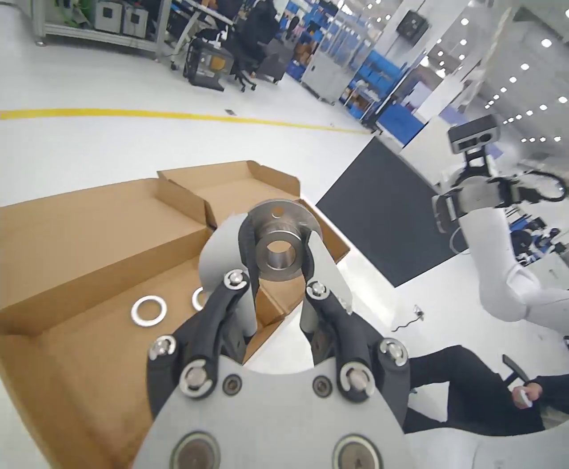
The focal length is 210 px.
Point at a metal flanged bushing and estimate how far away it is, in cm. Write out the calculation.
Pixel: (283, 224)
Opposite edges: (281, 199), (294, 277)
Size in pixels = sqrt((294 - 281)^2 + (277 - 199)^2) = 79 px
Physical size ≈ 5.2 cm
Depth = focal length * physical size / size in pixels = 210 * 5.2 / 79 = 13.8 cm
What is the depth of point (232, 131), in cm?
231.6
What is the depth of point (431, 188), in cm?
104.4
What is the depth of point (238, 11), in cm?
246.2
